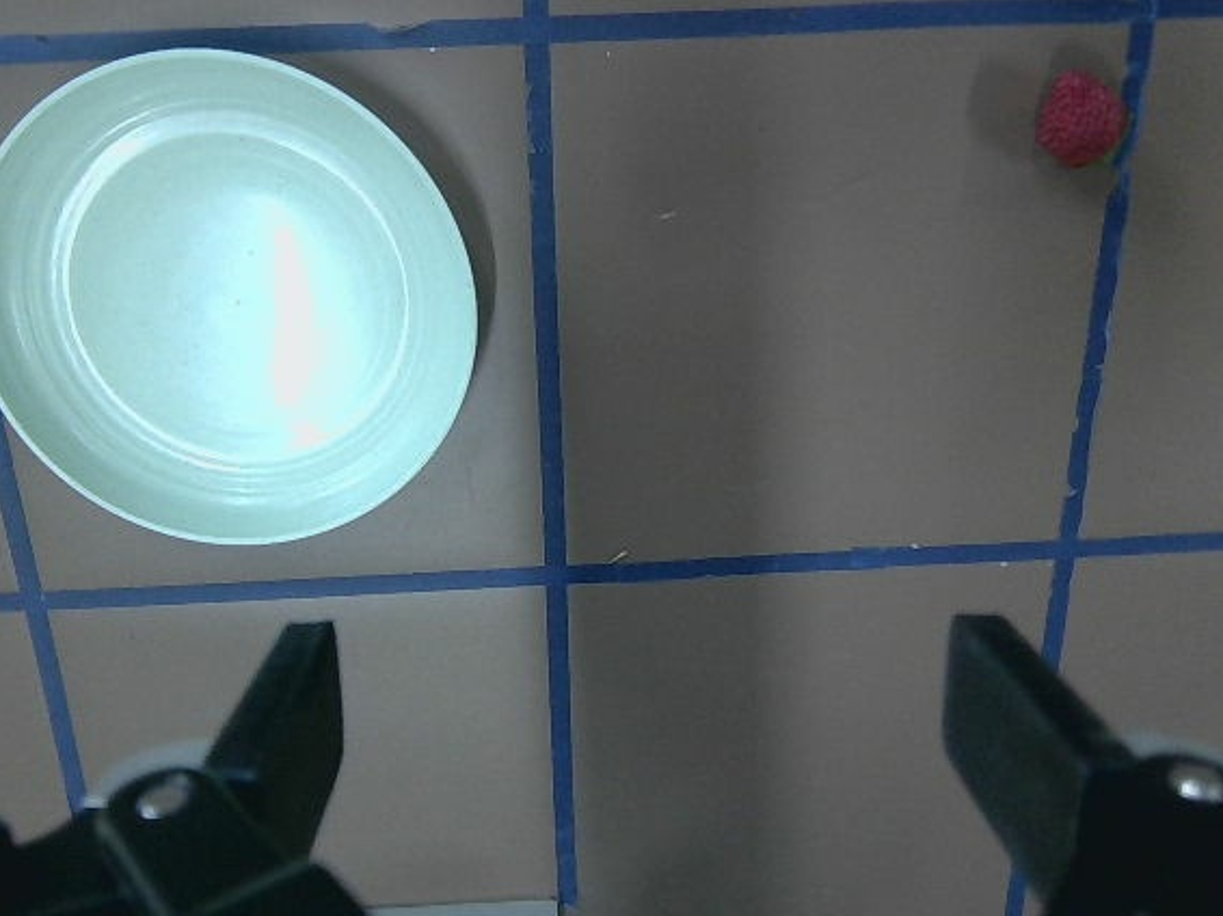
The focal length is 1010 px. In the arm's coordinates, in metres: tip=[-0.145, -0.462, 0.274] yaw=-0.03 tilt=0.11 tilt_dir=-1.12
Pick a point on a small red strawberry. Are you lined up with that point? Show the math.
Small red strawberry: pixel (1081, 126)
Spot straight below the gripper: (574, 286)
Gap right in the picture ≈ 0.193 m
Gap up in the picture ≈ 0.064 m
Picture right, in the arm's axes = (cos(yaw), sin(yaw)) = (cos(-0.03), sin(-0.03)) = (1.000, -0.030)
Picture up, in the arm's axes = (-sin(yaw), cos(yaw)) = (0.030, 1.000)
Move = gap right * picture right + gap up * picture up = 0.193 * (1.000, -0.030) + 0.064 * (0.030, 1.000) = (0.195, 0.058) m
New position = tip + move = (-0.145, -0.462) + (0.195, 0.058) = (0.050, -0.404) m
Distance to move = sqrt(0.195^2 + 0.058^2) = 0.203 m
Lined up (within 0.02 m)? 0.203 >= 0.02, so no
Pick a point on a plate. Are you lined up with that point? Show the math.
Plate: pixel (217, 279)
Spot straight below the gripper: (574, 286)
Gap right in the picture ≈ -0.146 m
Gap up in the picture ≈ 0.008 m
Picture right, in the arm's axes = (cos(yaw), sin(yaw)) = (cos(-0.03), sin(-0.03)) = (1.000, -0.030)
Picture up, in the arm's axes = (-sin(yaw), cos(yaw)) = (0.030, 1.000)
Move = gap right * picture right + gap up * picture up = -0.146 * (1.000, -0.030) + 0.008 * (0.030, 1.000) = (-0.146, 0.012) m
New position = tip + move = (-0.145, -0.462) + (-0.146, 0.012) = (-0.291, -0.450) m
Distance to move = sqrt((-0.146)^2 + 0.012^2) = 0.146 m
Lined up (within 0.02 m)? 0.146 >= 0.02, so no
